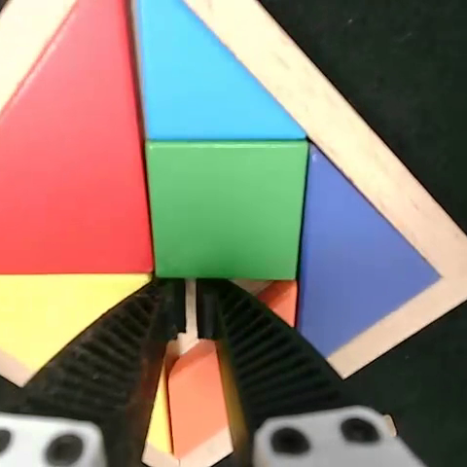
required jaw opening for the green square seen at (228,206) - 40 mm
distance camera to the green square seen at (228,206) - 118 mm
